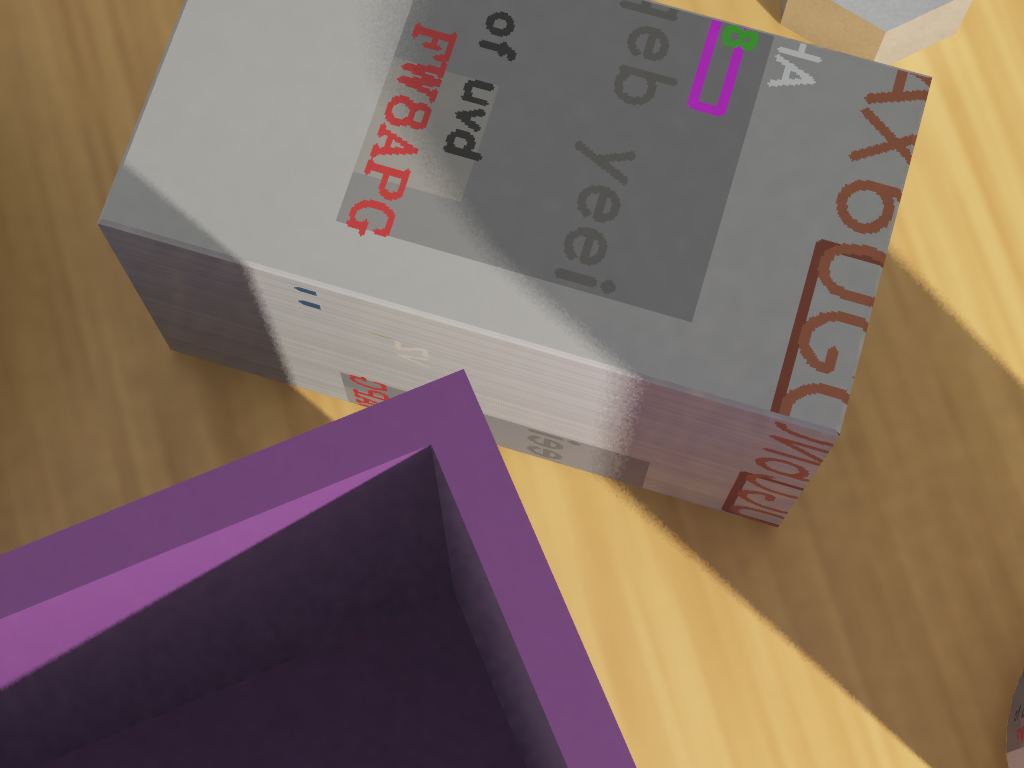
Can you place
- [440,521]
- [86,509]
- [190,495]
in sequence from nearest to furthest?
1. [190,495]
2. [440,521]
3. [86,509]

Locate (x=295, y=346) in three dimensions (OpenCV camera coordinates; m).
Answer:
(-0.041, -0.007, 0.351)

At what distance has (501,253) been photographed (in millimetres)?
311

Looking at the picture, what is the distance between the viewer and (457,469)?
0.252 m

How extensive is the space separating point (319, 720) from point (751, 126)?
141 millimetres

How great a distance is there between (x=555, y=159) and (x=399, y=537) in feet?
0.232

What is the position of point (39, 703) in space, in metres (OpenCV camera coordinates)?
(-0.078, 0.053, 0.305)

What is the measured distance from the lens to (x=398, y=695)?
1.181 ft

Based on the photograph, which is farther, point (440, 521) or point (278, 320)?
point (278, 320)

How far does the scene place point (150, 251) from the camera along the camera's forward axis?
320 mm

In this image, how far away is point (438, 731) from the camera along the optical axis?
1.174 ft

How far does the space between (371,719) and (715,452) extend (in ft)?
0.285

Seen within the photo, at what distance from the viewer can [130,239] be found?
0.317 metres

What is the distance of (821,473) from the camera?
376 mm

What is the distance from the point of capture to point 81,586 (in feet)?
0.813

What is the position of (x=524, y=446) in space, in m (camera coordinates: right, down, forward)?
(0.003, 0.013, 0.371)

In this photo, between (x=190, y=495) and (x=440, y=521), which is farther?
(x=440, y=521)

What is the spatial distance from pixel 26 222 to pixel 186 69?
8.6 cm

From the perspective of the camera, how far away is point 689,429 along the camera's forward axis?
325 mm

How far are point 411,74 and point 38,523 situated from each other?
0.125m

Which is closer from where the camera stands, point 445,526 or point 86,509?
point 445,526

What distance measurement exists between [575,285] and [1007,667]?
12.6 centimetres

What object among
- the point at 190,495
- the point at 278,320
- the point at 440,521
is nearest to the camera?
the point at 190,495
